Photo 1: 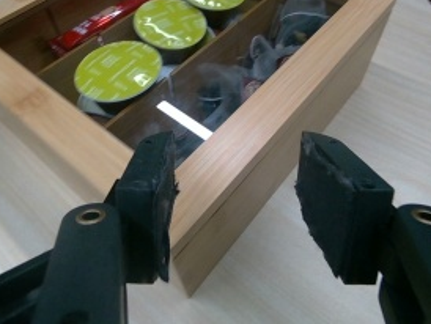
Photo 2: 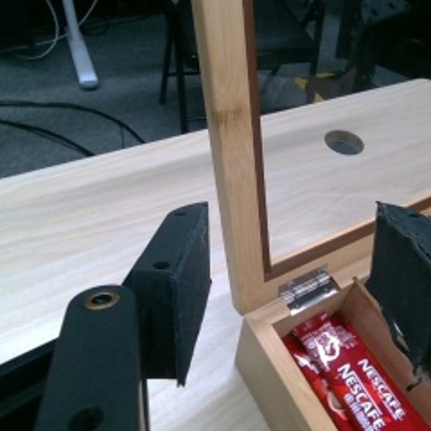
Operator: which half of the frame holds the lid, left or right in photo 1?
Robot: left
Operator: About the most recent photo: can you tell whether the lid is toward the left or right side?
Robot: right
